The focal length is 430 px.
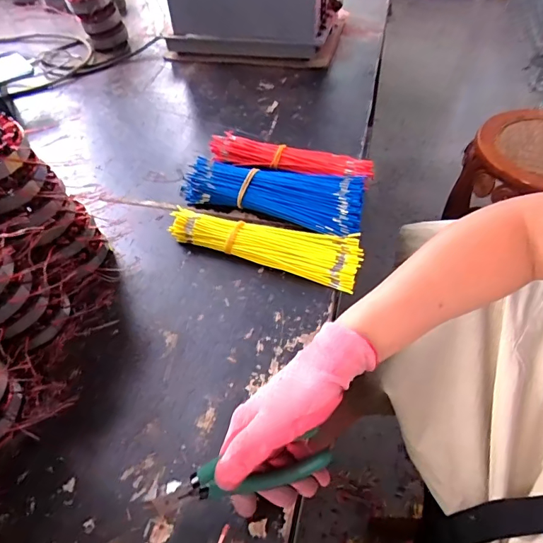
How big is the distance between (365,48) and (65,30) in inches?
26.88

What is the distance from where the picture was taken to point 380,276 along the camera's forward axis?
125.7 cm

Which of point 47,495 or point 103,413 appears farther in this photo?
point 103,413

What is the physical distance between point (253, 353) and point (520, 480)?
29.6 centimetres

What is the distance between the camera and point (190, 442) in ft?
1.289

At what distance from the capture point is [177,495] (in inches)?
12.81

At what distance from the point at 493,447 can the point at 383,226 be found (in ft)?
2.830

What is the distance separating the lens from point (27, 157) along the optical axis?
399mm

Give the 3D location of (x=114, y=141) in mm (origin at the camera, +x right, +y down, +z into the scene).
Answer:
(-260, -216, 715)

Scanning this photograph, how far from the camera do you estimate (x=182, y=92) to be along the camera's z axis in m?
0.816

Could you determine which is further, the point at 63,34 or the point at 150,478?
the point at 63,34

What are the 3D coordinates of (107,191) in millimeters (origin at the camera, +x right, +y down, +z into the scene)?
(-239, -117, 625)

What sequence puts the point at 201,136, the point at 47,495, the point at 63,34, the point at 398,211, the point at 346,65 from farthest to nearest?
1. the point at 398,211
2. the point at 63,34
3. the point at 346,65
4. the point at 201,136
5. the point at 47,495

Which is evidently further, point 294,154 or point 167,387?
point 294,154

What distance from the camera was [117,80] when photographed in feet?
2.725

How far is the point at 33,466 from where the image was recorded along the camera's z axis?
1.279 feet

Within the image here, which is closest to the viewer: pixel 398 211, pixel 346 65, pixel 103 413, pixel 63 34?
pixel 103 413

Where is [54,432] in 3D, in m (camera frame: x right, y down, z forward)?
(-0.205, 0.152, 0.407)

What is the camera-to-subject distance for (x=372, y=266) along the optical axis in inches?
49.54

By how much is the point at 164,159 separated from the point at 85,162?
0.124m

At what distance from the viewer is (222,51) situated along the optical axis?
855 millimetres

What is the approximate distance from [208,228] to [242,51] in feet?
1.621

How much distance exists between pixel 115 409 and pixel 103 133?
50.4cm
